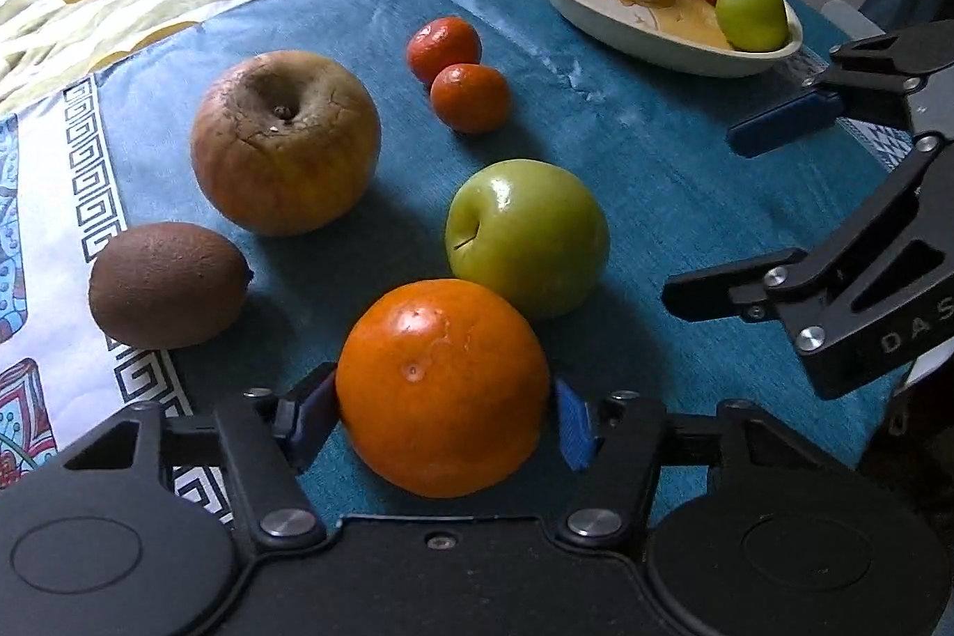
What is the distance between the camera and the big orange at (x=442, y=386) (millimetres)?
Depth: 118 millimetres.

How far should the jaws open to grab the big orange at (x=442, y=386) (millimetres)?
My estimate is 55 millimetres.

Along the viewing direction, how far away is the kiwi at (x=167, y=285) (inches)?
Approximately 6.3 inches.

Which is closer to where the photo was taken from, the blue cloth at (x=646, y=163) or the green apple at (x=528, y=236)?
I'd say the green apple.

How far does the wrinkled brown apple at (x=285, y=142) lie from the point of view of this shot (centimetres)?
Close to 16.3 centimetres.

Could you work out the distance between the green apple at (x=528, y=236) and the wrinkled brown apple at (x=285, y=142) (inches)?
They're about 3.3 inches apart.

